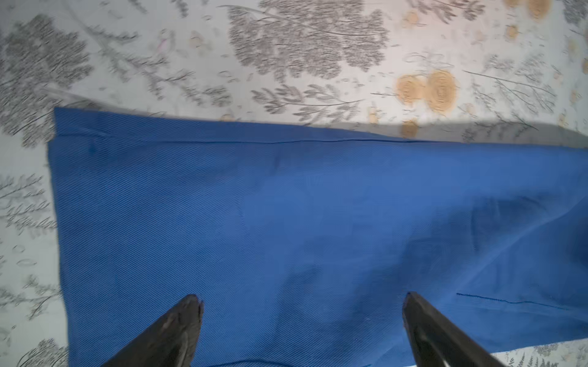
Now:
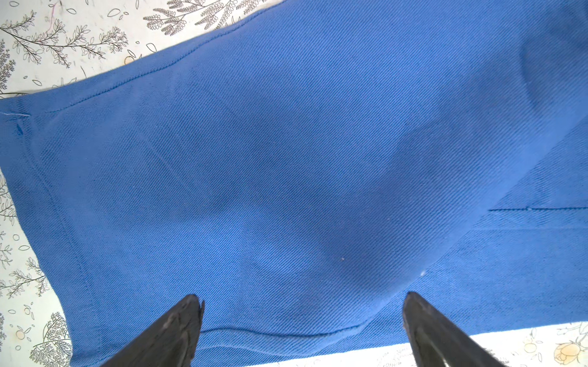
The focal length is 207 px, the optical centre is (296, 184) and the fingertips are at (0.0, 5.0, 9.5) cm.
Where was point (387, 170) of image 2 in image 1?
[398, 262]
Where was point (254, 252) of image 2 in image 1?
[296, 301]
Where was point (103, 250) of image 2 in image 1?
[144, 280]
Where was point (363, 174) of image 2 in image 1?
[384, 260]
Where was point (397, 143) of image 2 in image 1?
[405, 245]
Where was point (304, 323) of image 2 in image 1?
[337, 362]
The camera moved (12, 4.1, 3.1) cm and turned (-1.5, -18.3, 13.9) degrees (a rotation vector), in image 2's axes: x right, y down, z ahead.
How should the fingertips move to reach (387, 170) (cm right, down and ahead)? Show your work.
Same point in image 1: (398, 262)
Lens distortion: small
Corrected for the turn = (398, 262) rotated by (1.5, 18.3, -13.9) degrees = (519, 233)
Shift in x = 519 - 387 = 132 px
Pixels from centre = 519 - 296 = 223 px
Depth = (focal length * move right - pixels from centre * move ahead) / shift = (207 * 12 - 223 * 3.1) / 132 = (2484 - 691.3) / 132 = 1792.7 / 132 = 13.6 cm
Right of the camera = (x - centre x) * depth / focal length = (387 - 296) * 13.6 / 207 = 6.0 cm
Down from the camera = (y - centre y) * depth / focal length = (170 - 184) * 13.6 / 207 = -0.9 cm
From the fingertips = (right, down, depth) - fingertips = (6.0, -0.9, 13.6) - (0.0, 5.0, 9.5) = (6.0, -5.9, 4.1) cm
Between the fingers? no
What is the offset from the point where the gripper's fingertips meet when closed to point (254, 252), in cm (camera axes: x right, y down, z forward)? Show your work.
Same point in image 1: (296, 301)
Lens distortion: small
Corrected for the turn = (296, 301) rotated by (1.5, 18.3, -13.9) degrees = (393, 291)
Shift in x = 393 - 254 = 139 px
Pixels from centre = 393 - 296 = 97 px
Depth = (focal length * move right - pixels from centre * move ahead) / shift = (207 * 12 - 97 * 3.1) / 139 = (2484 - 300.7) / 139 = 2183.3 / 139 = 15.7 cm
Right of the camera ~ -3.2 cm
Down from the camera ~ 4.9 cm
From the fingertips = (right, down, depth) - fingertips = (-3.2, 4.9, 15.7) - (0.0, 5.0, 9.5) = (-3.2, -0.1, 6.2) cm
Between the fingers? no
